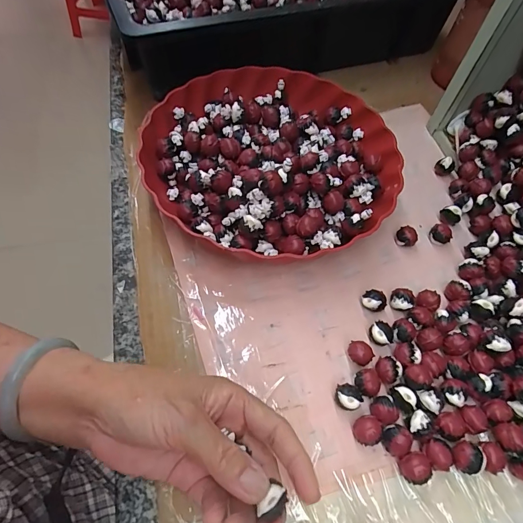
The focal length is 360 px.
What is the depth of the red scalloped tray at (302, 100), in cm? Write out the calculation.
Opposite edges: (138, 163), (403, 163)
True size ≈ 26.6 cm
Size in pixels = 403 - 138 = 265 px
Depth = focal length * true size / size in pixels = 360 * 26.6 / 265 = 36.1 cm
